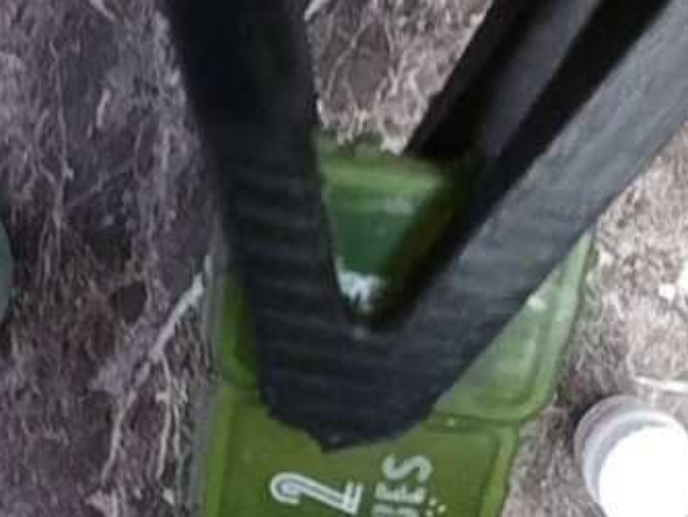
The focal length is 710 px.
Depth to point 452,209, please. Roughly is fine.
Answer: 7 cm
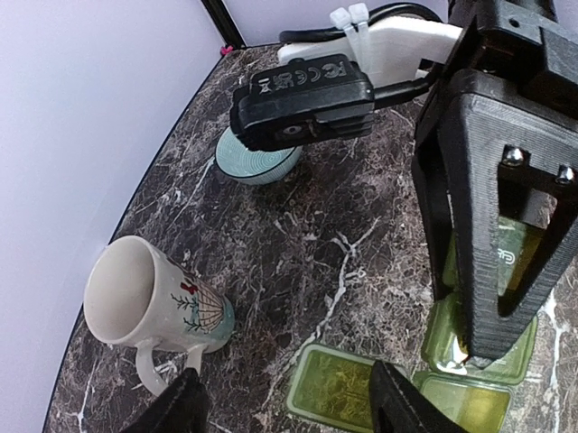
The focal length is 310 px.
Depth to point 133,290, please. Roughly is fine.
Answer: 27 cm
